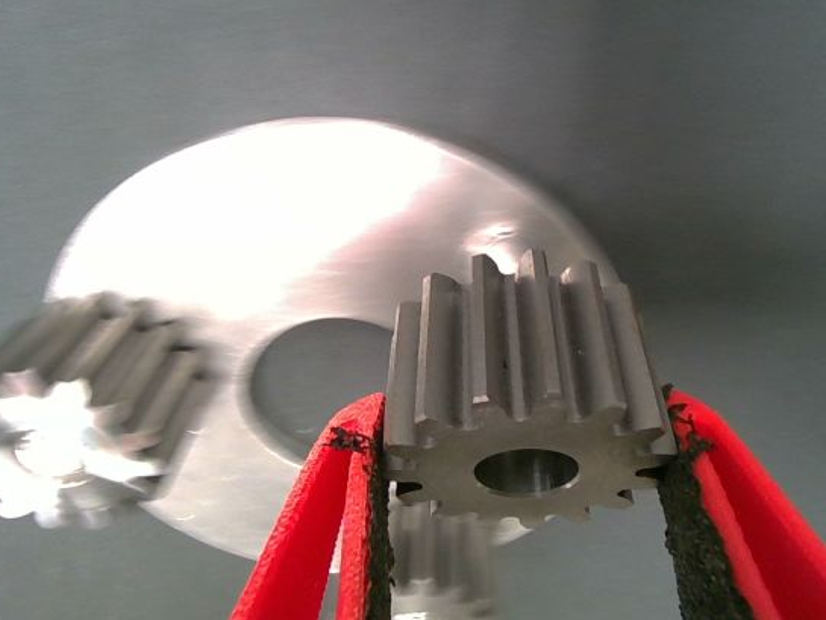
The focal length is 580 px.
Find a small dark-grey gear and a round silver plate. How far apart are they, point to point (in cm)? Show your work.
Small dark-grey gear: pixel (528, 413), depth: about 7.5 cm
Round silver plate: pixel (269, 228), depth: about 12.2 cm
Gap in the image plane: about 5.6 cm
Depth gap = 12.2 - 7.5 = 4.7 cm
Straight-line distance = sqrt(gap in the image plane^2 + depth gap^2) = sqrt(5.6^2 + 4.7^2) = 7.3 cm
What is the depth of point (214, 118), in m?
0.116
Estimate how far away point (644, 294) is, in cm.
14.1
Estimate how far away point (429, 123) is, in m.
0.119
